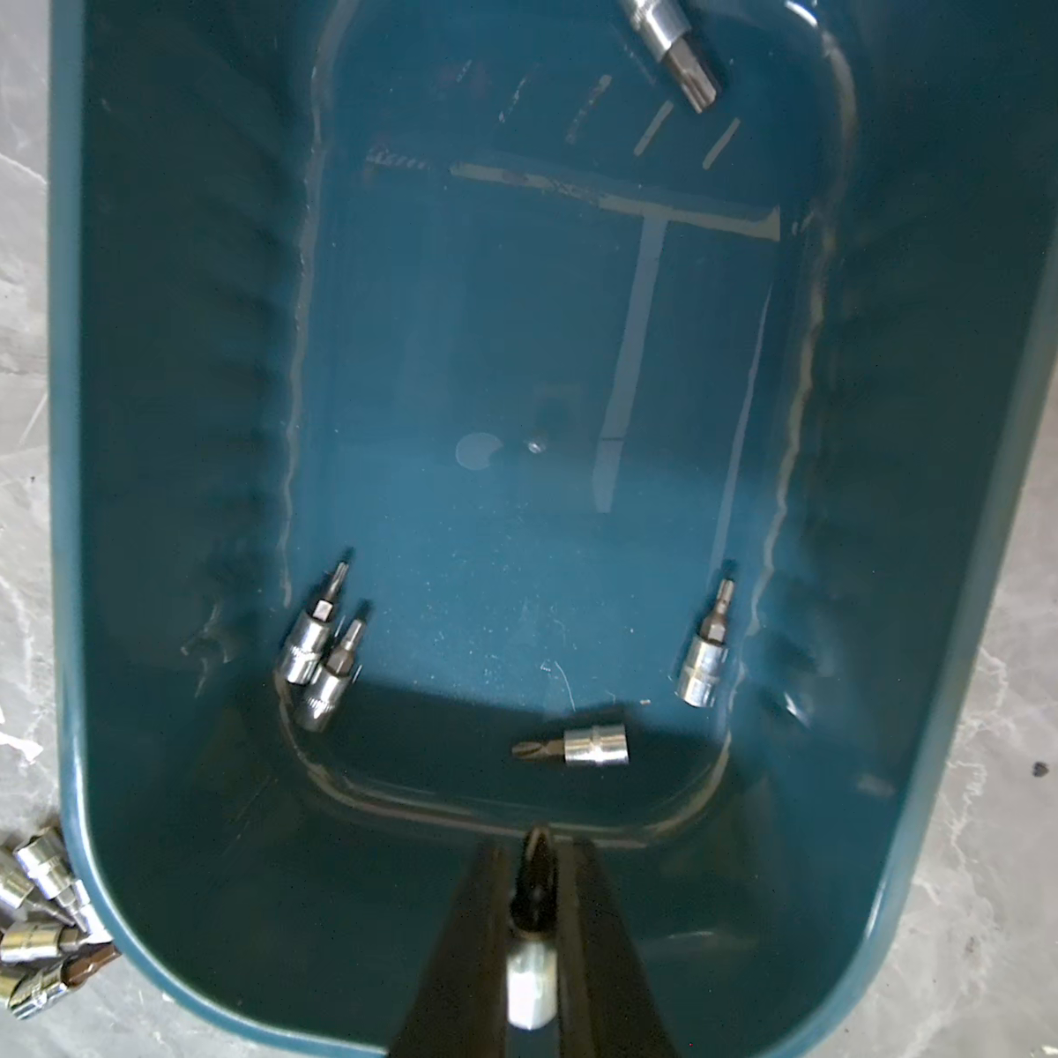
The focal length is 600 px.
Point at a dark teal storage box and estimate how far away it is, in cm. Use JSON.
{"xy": [460, 321], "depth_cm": 16.0}
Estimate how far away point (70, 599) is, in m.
0.113
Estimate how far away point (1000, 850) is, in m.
0.186
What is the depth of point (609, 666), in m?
0.175
